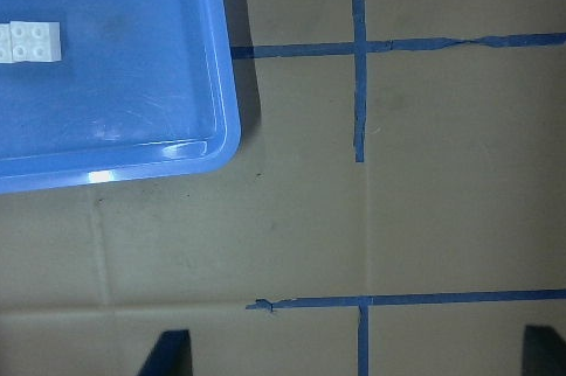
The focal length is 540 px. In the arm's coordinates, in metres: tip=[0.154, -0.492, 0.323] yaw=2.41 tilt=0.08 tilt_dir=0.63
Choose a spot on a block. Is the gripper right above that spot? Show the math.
Block: pixel (36, 43)
Where the gripper would land: (334, 146)
Offset right in the picture ≈ -0.244 m
Offset up in the picture ≈ 0.094 m
Picture right, in the arm's axes = (cos(yaw), sin(yaw)) = (cos(2.41), sin(2.41)) = (-0.744, 0.668)
Picture up, in the arm's axes = (-sin(yaw), cos(yaw)) = (-0.668, -0.744)
Move = offset right · picture right + offset up · picture up = -0.244 · (-0.744, 0.668) + 0.094 · (-0.668, -0.744) = (0.119, -0.233) m
Goal = tip + move = (0.154, -0.492) + (0.119, -0.233) = (0.273, -0.725) m
Distance to move = √(0.119² + (-0.233)²) = 0.262 m
Lined up (within 0.02 m)? 0.262 ≥ 0.02, so no
